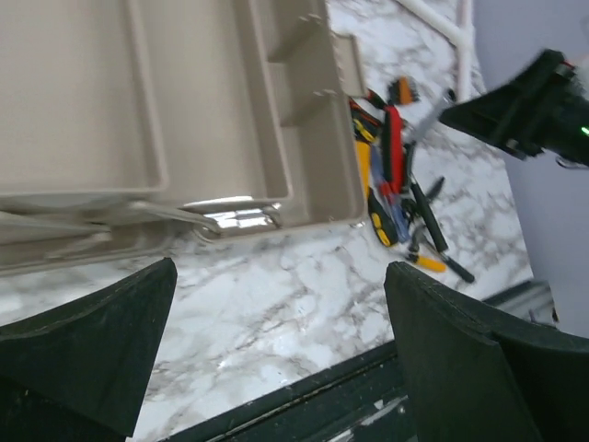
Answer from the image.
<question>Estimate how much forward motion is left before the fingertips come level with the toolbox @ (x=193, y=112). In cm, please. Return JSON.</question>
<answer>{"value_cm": 20.4}</answer>
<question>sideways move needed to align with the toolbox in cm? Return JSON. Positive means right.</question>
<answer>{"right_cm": -8.6}</answer>
